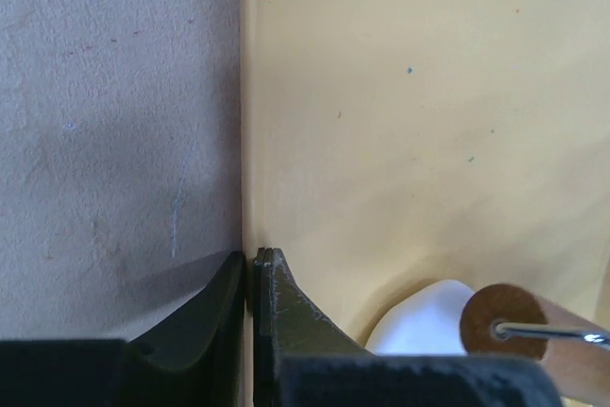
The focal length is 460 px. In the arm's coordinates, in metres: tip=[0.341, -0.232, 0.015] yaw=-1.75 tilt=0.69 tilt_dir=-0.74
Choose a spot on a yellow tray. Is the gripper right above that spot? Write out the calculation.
Yellow tray: at (471, 49)
Where the gripper would land: (252, 249)
Error right in the picture ≈ 0.084 m
Error up in the picture ≈ 0.065 m
Picture right, in the arm's axes = (cos(yaw), sin(yaw)) = (cos(-1.75), sin(-1.75)) = (-0.178, -0.984)
Picture up, in the arm's axes = (-sin(yaw), cos(yaw)) = (0.984, -0.178)
Move = error right × picture right + error up × picture up = 0.084 × (-0.178, -0.984) + 0.065 × (0.984, -0.178) = (0.049, -0.094) m
Target = tip + move = (0.341, -0.232) + (0.049, -0.094) = (0.390, -0.326) m
Length of the move = √(0.049² + (-0.094)²) = 0.106 m
Lined up (within 0.02 m)? 0.106 ≥ 0.02, so no
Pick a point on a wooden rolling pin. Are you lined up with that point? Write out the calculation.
Wooden rolling pin: at (605, 373)
Where the gripper would land: (252, 249)
Error right in the picture ≈ 0.097 m
Error up in the picture ≈ -0.034 m
Picture right, in the arm's axes = (cos(yaw), sin(yaw)) = (cos(-1.75), sin(-1.75)) = (-0.178, -0.984)
Picture up, in the arm's axes = (-sin(yaw), cos(yaw)) = (0.984, -0.178)
Move = error right × picture right + error up × picture up = 0.097 × (-0.178, -0.984) + (-0.034) × (0.984, -0.178) = (-0.051, -0.089) m
Target = tip + move = (0.341, -0.232) + (-0.051, -0.089) = (0.290, -0.321) m
Length of the move = √((-0.051)² + (-0.089)²) = 0.103 m
Lined up (within 0.02 m)? 0.103 ≥ 0.02, so no
